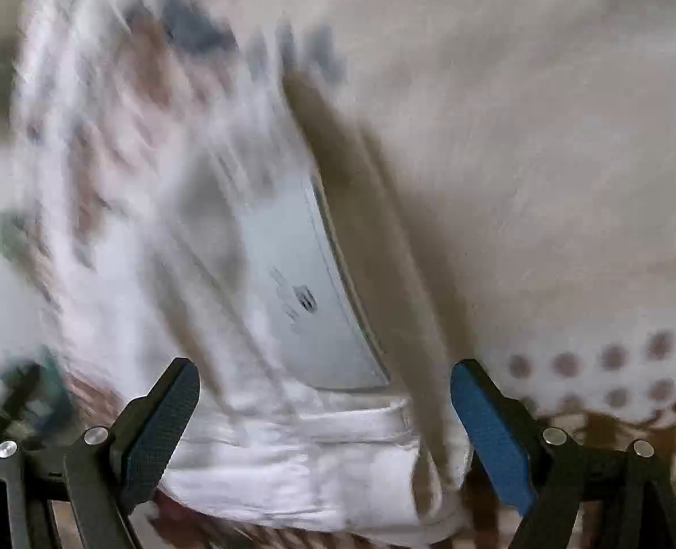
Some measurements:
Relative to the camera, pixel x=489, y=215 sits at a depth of 9.4cm.
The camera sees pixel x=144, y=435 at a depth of 6.8cm.
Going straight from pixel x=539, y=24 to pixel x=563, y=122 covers 2.9cm.
